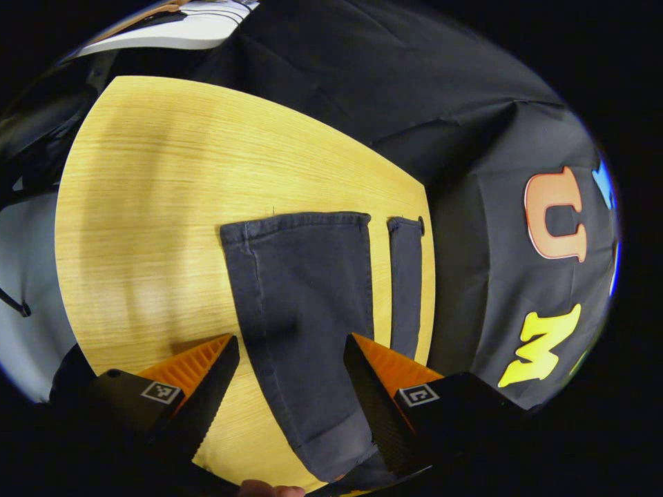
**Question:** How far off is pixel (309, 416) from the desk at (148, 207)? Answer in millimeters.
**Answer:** ~265 mm.

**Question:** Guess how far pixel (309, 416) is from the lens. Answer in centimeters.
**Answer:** ~17.4 cm.

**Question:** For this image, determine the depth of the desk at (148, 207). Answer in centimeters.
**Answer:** ~9.2 cm.

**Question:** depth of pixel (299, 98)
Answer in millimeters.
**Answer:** ~533 mm.

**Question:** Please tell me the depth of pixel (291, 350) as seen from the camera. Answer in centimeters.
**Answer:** ~16.4 cm.

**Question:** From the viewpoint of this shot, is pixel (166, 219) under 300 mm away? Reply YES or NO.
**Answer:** YES.

